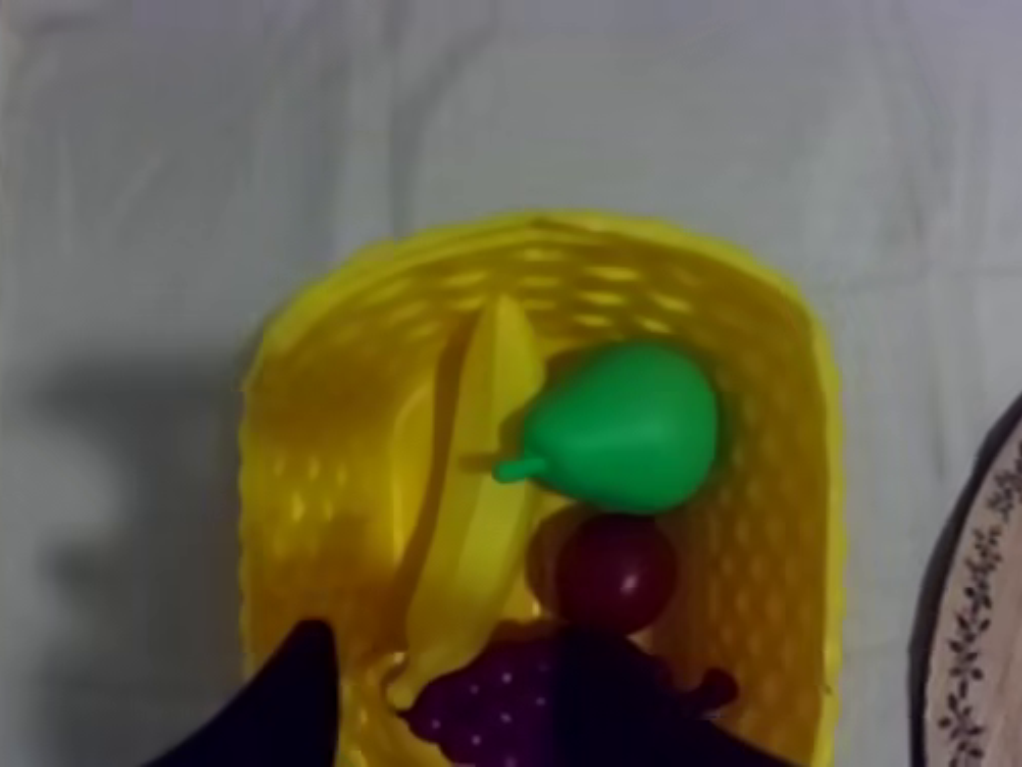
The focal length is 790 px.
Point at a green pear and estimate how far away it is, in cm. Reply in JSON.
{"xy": [629, 425], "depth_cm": 27.0}
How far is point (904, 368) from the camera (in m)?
0.31
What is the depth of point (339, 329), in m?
0.26
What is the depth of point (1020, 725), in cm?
27.3
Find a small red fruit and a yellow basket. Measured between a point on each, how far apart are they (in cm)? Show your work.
Small red fruit: pixel (617, 574), depth ≈ 28.2 cm
Yellow basket: pixel (770, 408), depth ≈ 25.5 cm
Gap in the image plane ≈ 7.8 cm
Depth gap = 28.2 − 25.5 = 2.7 cm
Total distance = √(gap in the image plane² + depth gap²) = √(7.8² + 2.7²) = 8.3 cm
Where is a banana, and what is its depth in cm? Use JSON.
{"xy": [476, 480], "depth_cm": 30.0}
